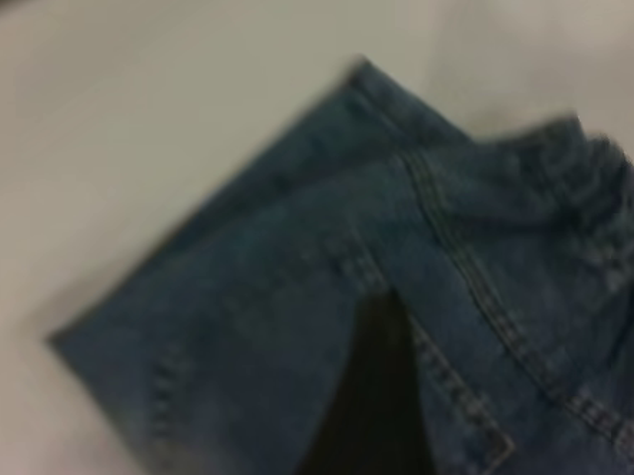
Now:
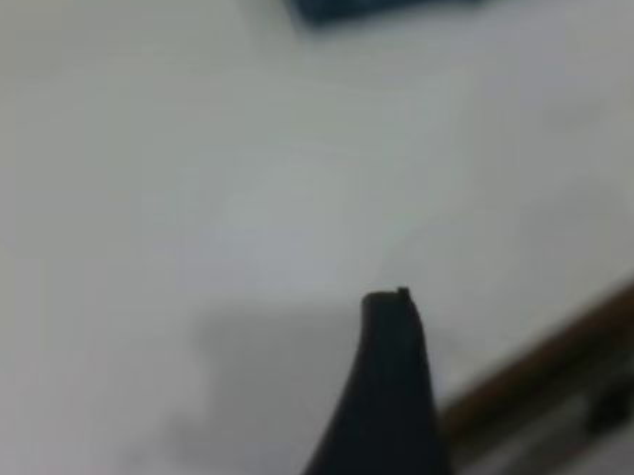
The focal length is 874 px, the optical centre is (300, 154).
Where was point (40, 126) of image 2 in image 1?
out of view
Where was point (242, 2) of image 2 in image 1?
out of view
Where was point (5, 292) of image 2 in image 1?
out of view
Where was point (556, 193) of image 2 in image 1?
out of view
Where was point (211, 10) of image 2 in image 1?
out of view
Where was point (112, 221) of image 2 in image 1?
out of view
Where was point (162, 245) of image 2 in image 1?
out of view
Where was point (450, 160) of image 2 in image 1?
out of view
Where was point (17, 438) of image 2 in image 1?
out of view
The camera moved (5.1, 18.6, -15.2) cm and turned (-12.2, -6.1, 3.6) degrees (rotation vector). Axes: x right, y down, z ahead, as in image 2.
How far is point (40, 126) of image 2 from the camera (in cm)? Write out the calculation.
In image 1: out of view, so can't triangulate
Estimated depth ≈ 49.7 cm
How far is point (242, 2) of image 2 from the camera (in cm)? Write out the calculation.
In image 1: out of view, so can't triangulate
Estimated depth ≈ 52.4 cm
